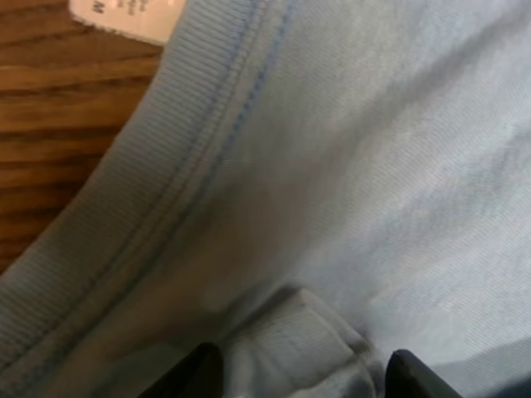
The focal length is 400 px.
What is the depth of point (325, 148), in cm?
10.1
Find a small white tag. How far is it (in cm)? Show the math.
Location: (142, 19)
Opposite edges: (84, 22), (175, 22)
Span in the image = 175 - 84 = 91 px
Physical span: about 2.0 cm
Depth = focal length * physical span / span in the image = 400 * 2.0 / 91 = 8.8 cm
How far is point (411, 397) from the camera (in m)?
0.076
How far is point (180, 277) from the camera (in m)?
0.097
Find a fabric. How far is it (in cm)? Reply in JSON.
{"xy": [420, 158], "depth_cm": 10.5}
